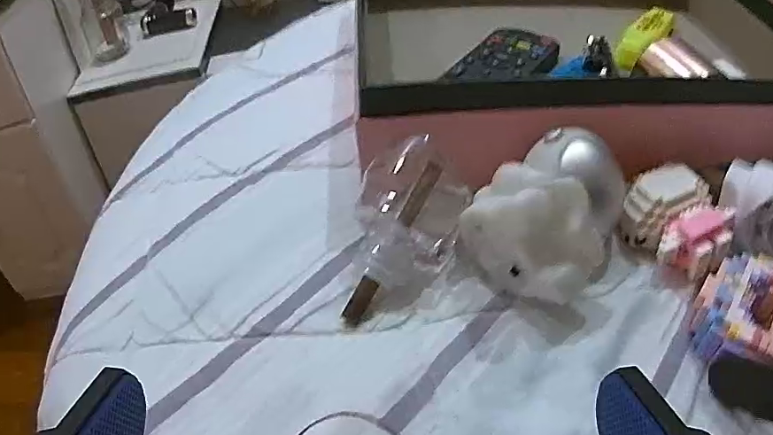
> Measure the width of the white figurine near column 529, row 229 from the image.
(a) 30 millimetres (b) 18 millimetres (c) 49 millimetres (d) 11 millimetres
c
